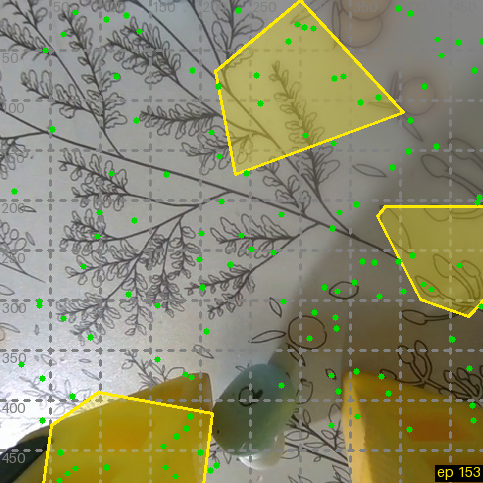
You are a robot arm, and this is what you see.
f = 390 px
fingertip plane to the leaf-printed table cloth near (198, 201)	1.5 centimetres
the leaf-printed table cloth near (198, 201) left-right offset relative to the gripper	Left 1.7 centimetres
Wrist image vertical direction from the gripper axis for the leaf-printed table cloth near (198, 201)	Up
